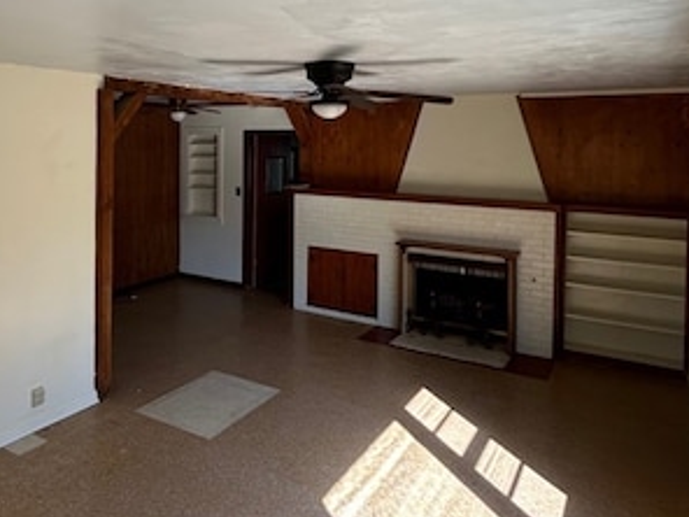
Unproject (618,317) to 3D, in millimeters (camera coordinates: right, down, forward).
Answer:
(2167, 397, 5797)

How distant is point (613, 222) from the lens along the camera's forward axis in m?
5.68

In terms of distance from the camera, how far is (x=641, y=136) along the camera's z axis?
17.9 feet

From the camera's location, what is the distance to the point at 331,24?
6.68 ft

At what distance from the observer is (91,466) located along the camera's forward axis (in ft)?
11.3

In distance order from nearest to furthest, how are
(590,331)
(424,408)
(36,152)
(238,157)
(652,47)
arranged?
(652,47) → (36,152) → (424,408) → (590,331) → (238,157)

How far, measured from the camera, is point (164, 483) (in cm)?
337

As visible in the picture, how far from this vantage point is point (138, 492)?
129 inches

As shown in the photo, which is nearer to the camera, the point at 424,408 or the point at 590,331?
the point at 424,408

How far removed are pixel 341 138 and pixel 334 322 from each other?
1.88 m

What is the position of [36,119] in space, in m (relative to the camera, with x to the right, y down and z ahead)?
(-1.88, -0.84, 3.36)

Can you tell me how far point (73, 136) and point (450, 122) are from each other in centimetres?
366

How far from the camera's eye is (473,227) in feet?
19.5

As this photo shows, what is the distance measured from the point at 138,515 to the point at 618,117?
15.4ft

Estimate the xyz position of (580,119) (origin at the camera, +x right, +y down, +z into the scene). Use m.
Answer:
(1.95, -1.25, 5.59)

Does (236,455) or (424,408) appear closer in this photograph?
(236,455)

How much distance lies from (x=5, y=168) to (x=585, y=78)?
3726 mm

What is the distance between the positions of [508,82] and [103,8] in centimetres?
347

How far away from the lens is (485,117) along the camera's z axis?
589cm

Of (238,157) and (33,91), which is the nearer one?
(33,91)

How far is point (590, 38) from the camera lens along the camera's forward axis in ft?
8.26

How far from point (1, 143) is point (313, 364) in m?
3.06

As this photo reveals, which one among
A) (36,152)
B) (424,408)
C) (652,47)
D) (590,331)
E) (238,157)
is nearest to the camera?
(652,47)
